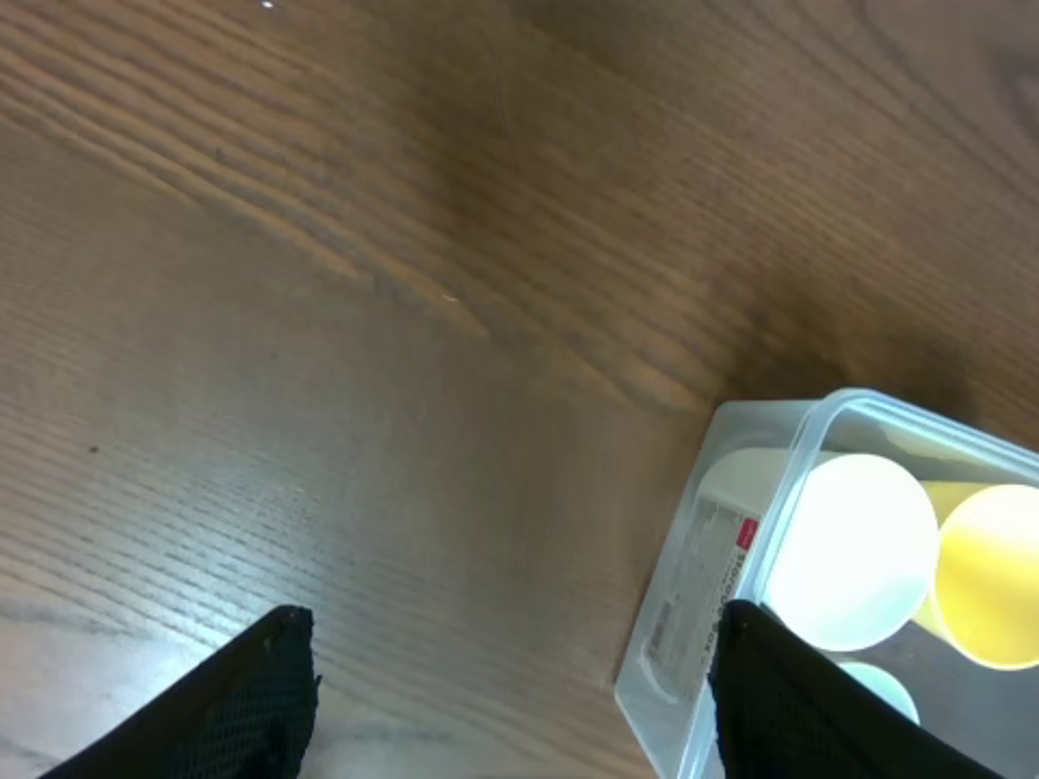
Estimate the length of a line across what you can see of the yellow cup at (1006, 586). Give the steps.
Physical size ≈ 7.7 cm
Edge pixels: (1004, 669), (1010, 486)
Size in pixels = √((1010 - 1004)² + (669 - 486)²) = 183 px
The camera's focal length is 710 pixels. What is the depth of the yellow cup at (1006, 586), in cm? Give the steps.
Depth = focal length × physical size / size in pixels = 710 × 7.7 / 183 = 29.9 cm
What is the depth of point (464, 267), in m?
0.326
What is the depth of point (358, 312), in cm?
31.7
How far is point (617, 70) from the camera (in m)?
0.335
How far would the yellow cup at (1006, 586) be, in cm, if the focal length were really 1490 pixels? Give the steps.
Depth = focal length × physical size / size in pixels = 1490 × 7.7 / 183 = 62.7 cm
